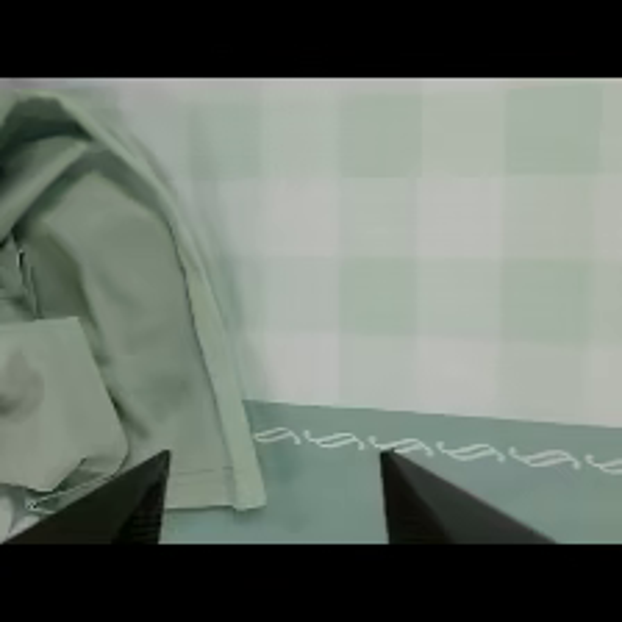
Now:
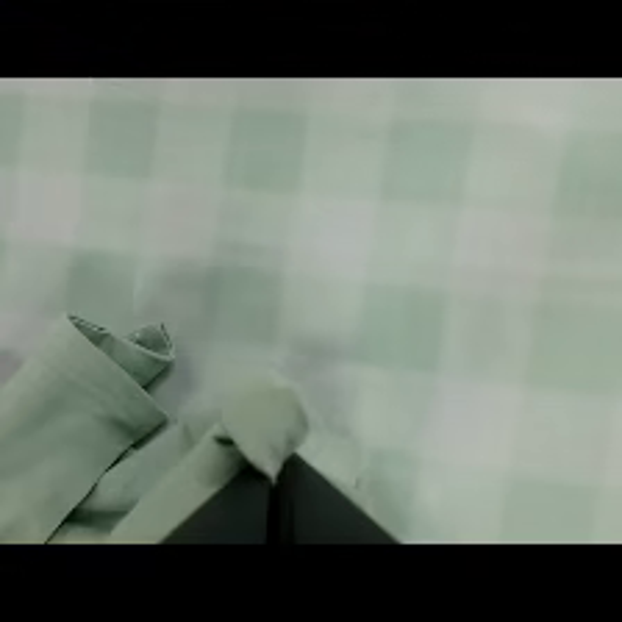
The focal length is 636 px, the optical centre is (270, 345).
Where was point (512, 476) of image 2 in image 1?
[343, 261]
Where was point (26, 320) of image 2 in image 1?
out of view
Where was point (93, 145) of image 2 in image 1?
out of view
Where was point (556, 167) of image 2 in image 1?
out of view
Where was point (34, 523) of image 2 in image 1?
out of view
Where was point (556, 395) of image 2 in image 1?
[370, 181]
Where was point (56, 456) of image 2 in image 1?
out of view
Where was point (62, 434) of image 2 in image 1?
out of view
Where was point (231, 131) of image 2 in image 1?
out of view
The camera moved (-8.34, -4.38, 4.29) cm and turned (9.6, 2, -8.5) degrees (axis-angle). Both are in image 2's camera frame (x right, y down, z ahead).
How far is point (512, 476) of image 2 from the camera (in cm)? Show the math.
Same point in image 1: (343, 261)
Lens distortion: small
With the camera's turn undone = (343, 261) rotated by (-9.6, -2, 8.5) degrees = (324, 378)
Parallax in x = 324 - 512 = -188 px
Pixels from centre = 324 - 270 = 54 px
Depth = (focal length · move right - pixels from centre · move ahead) / parallax = (636 · (-8.34) - 54 · 4.29) / (-188) = (-5304.24 - 231.66) / (-188) = -5535.9 / (-188) = 29.4 cm
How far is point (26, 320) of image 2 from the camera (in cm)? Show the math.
Same point in image 1: out of view, so can't triangulate
Estimated depth ≈ 34.9 cm
